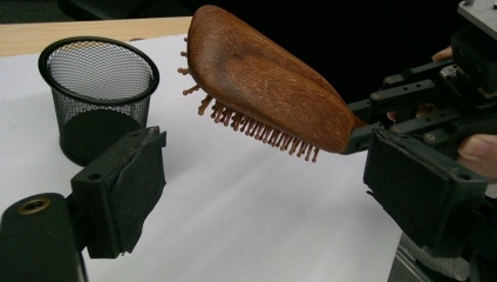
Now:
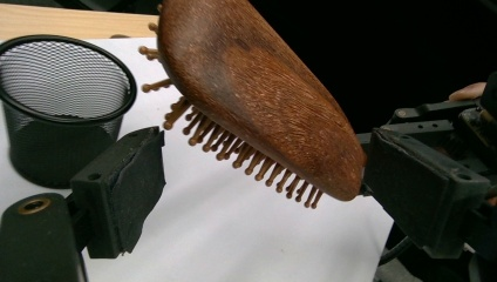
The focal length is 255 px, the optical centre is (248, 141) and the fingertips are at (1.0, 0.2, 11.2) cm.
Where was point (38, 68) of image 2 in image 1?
[79, 62]
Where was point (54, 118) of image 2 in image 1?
[93, 99]
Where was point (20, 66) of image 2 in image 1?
[67, 61]
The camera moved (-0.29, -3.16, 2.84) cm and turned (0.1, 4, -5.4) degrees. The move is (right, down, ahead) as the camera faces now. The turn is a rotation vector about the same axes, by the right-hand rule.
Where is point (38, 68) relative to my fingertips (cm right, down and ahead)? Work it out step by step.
Same point in image 1: (79, 62)
Lens distortion: small
Corrected for the turn = (79, 62) rotated by (-0.1, -4, 5.4) degrees = (61, 41)
Shift in y = 41 − 68 = -27 px
Pixels from centre = 41 − 141 = -100 px
Depth = (focal length × move down − pixels from centre × move ahead) / shift = (255 × (-3.16) − (-100) × 2.84) / (-27) = (-805.8 − (-284)) / (-27) = -521.8 / (-27) = 19.3 cm
Right of the camera ≈ -16.1 cm
Down from the camera ≈ -5.5 cm
From the fingertips = (right, down, depth) − fingertips = (-16.1, -5.5, 19.3) − (1.0, 0.2, 11.2) = (-17.1, -5.7, 8.1) cm
Between the fingers? no
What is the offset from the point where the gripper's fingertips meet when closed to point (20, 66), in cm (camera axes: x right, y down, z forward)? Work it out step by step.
Same point in image 1: (67, 61)
Lens distortion: small
Corrected for the turn = (67, 61) rotated by (-0.1, -4, 5.4) degrees = (48, 39)
Shift in x = 48 − 20 = 28 px
Pixels from centre = 48 − 248 = -200 px
Depth = (focal length × move right − pixels from centre × move ahead) / shift = (255 × (-0.29) − (-200) × 2.84) / 28 = (-73.95 − (-568)) / 28 = 494.05 / 28 = 17.6 cm
Right of the camera ≈ -15.9 cm
Down from the camera ≈ -5.2 cm
From the fingertips = (right, down, depth) − fingertips = (-15.9, -5.2, 17.6) − (1.0, 0.2, 11.2) = (-16.9, -5.4, 6.4) cm
Between the fingers? no
